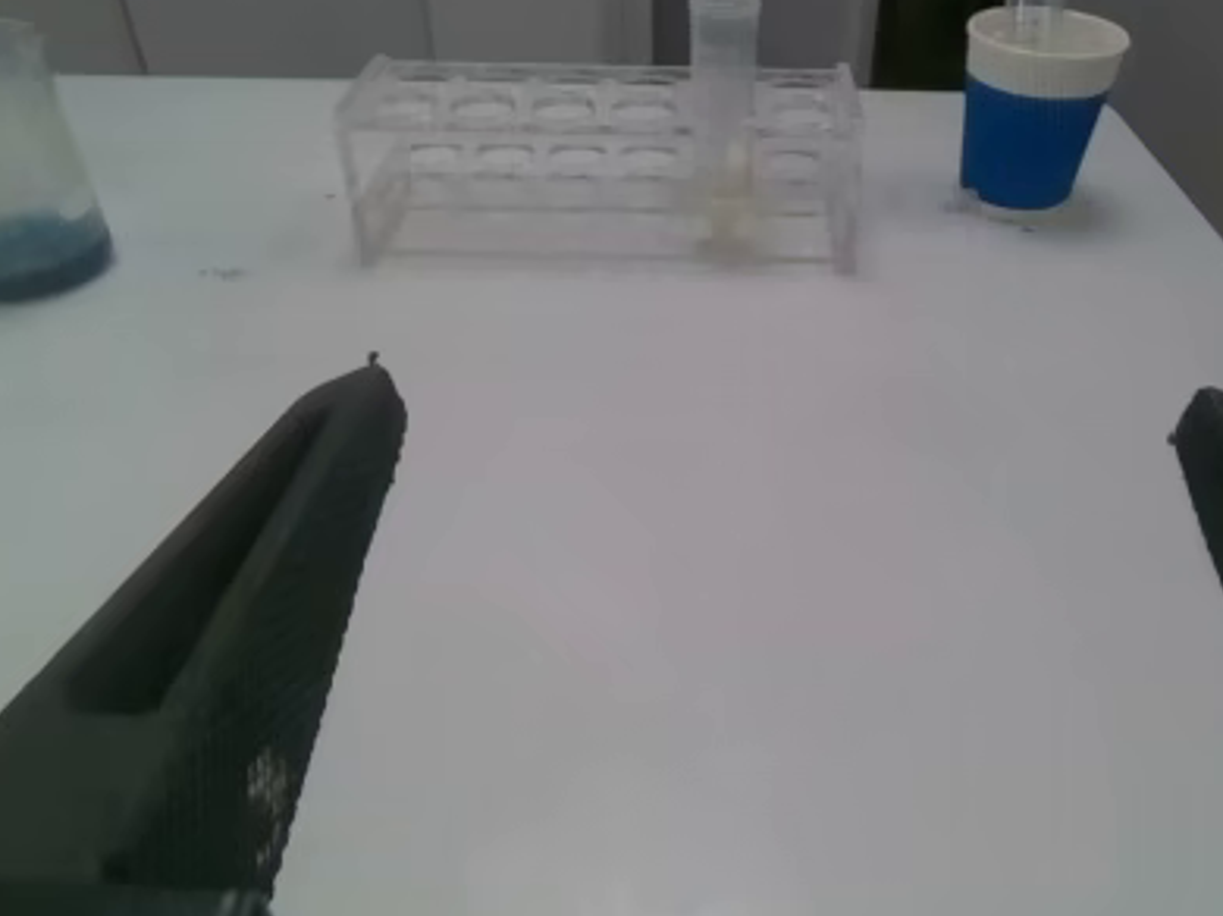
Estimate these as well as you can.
Could you tell me whether the blue paper cup would fit into a gap 3.8 inches wide? Return a boolean. Answer: True
